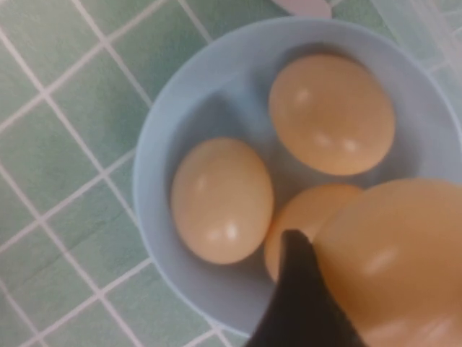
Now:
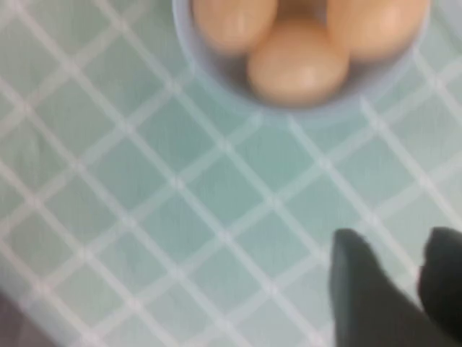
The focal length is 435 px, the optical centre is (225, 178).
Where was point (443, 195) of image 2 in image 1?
out of view
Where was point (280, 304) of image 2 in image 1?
out of view
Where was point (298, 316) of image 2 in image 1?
out of view
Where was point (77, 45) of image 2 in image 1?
[56, 194]
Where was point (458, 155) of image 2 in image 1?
out of view
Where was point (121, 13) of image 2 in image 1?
[109, 164]
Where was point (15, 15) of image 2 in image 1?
out of view
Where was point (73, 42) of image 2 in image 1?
[51, 191]
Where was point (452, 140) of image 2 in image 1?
out of view
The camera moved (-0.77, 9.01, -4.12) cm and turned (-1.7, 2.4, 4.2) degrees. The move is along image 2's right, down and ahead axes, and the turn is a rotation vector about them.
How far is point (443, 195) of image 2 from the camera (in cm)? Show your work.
In image 1: out of view, so can't triangulate
Estimated depth ≈ 27.5 cm
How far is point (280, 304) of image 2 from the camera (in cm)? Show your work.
In image 1: out of view, so can't triangulate
Estimated depth ≈ 29.4 cm
